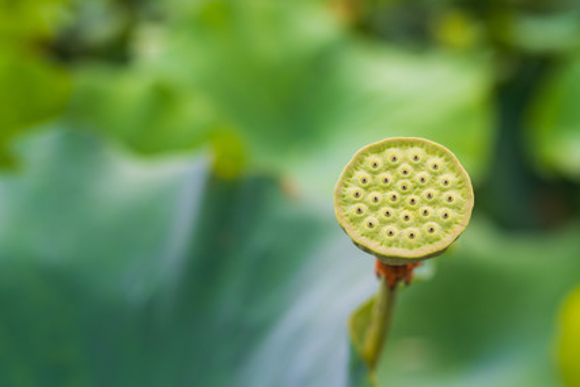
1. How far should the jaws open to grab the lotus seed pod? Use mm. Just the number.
88
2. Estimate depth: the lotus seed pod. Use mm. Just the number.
764
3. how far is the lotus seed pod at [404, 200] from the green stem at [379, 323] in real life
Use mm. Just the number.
137
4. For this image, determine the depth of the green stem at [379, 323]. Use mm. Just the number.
869
